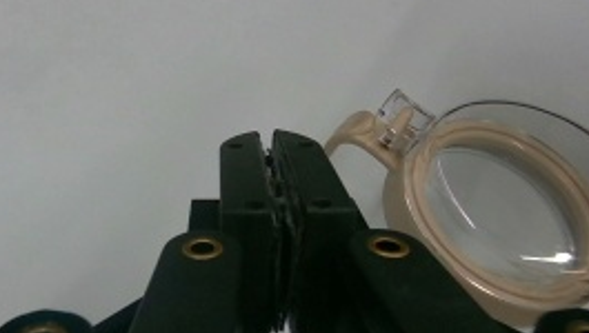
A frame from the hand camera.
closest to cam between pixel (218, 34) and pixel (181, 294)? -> pixel (181, 294)
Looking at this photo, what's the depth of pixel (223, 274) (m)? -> 0.070 m
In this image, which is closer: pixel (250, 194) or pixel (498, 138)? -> pixel (250, 194)
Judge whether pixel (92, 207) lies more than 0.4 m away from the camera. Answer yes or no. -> no
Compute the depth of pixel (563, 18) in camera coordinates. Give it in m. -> 0.468 m
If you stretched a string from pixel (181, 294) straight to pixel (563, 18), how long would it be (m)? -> 0.499 m
